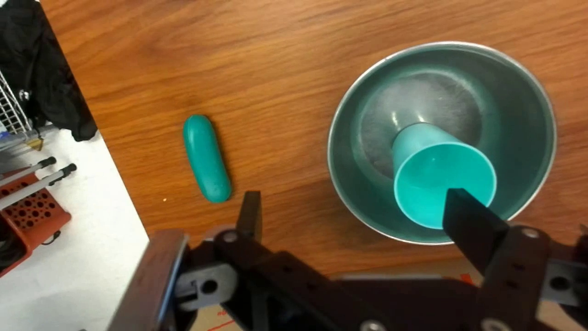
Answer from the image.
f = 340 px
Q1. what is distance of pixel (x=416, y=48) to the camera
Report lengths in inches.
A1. It's roughly 7.0 inches from the lens.

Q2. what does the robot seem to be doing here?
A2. it seems to be putting a cup into a metal bowl or taking it out.

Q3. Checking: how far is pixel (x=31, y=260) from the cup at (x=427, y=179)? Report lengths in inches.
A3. Around 67.2 inches, point to point.

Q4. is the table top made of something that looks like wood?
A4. yes, the table top has a wood grain look.

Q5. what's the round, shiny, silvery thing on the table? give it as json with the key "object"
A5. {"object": "metal bowl"}

